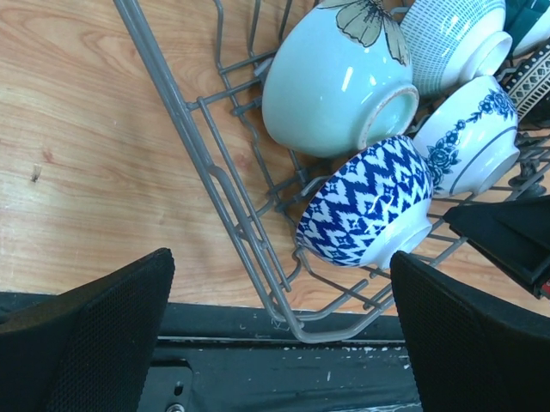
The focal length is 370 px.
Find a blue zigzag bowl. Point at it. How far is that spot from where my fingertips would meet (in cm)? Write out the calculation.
Where the fingertips would meet: at (278, 256), depth ≈ 14.9 cm
Blue zigzag bowl: at (363, 222), depth ≈ 23.6 cm
Forward = object depth - fingertip depth = 23.6 - 14.9 = 8.7 cm
Right of the fingertips ≈ 5.4 cm
Down from the fingertips ≈ -1.0 cm
Distance = √(forward² + right² + down²) = √(8.7² + 5.4² + (-1.0)²) = 10.3 cm
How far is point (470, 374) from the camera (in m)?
0.08
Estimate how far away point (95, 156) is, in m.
0.24
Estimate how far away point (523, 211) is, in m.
0.26
